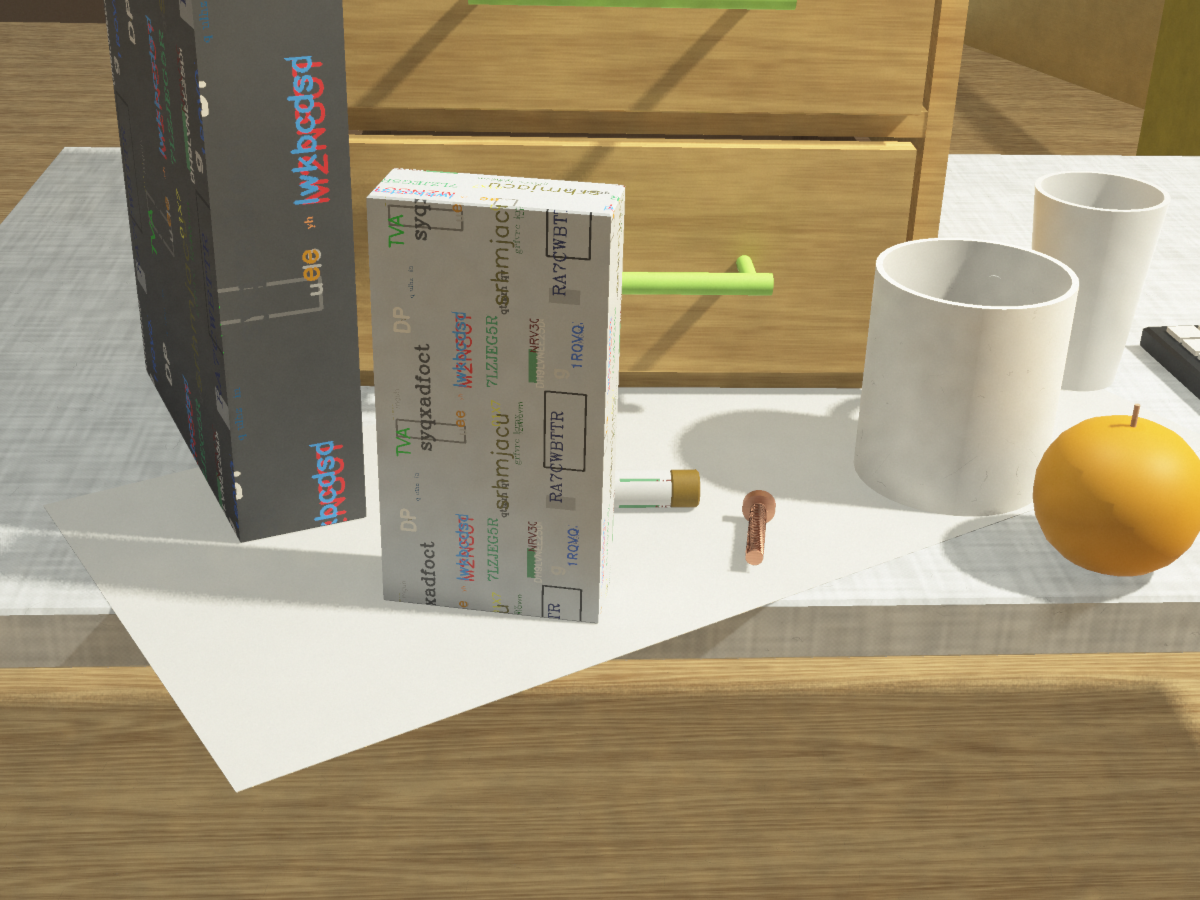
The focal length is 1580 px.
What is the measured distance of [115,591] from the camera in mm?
656

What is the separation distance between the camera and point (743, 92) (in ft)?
2.512

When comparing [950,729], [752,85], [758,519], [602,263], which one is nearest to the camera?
[602,263]

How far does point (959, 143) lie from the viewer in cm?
411.0

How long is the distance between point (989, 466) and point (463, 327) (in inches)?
10.56

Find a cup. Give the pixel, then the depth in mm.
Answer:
(1099,260), 817 mm

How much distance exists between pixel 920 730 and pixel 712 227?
3.982 ft

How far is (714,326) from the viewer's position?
822mm

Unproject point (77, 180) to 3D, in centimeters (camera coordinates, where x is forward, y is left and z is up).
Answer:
(113.9, 37.7, 19.5)

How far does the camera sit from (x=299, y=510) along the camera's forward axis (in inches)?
27.51

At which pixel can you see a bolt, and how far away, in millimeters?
(757, 518), 703 millimeters

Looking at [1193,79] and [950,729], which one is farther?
[1193,79]

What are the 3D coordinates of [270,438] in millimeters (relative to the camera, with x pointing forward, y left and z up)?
(677, 142, 5)

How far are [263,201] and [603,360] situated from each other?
15.7cm

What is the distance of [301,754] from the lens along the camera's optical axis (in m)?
0.564

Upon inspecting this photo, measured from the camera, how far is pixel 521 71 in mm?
756

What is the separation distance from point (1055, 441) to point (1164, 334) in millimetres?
255

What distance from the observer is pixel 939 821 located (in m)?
1.733

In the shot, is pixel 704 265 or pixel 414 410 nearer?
pixel 414 410
